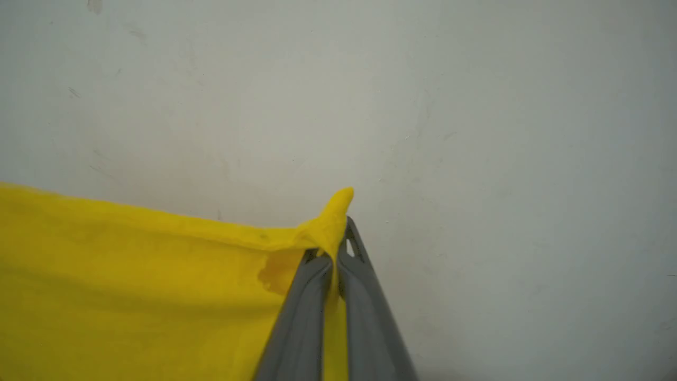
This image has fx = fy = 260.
Which is the more faraway one, pixel (613, 214) or pixel (583, 298)? Answer: Pixel (583, 298)
What's the z-distance of pixel (472, 216) from the camera? Answer: About 0.344 m
Quick one: depth of pixel (317, 143)? Answer: About 0.314 m
What distance is pixel (578, 76) from the camera at? Answer: About 0.270 m
Could you estimate how far pixel (326, 179) is from the camera? Answer: About 0.332 m
Estimate depth: pixel (560, 173). Answer: About 0.313 m
What is the true 3D distance from pixel (317, 143) to pixel (326, 179)? Answer: About 0.047 m
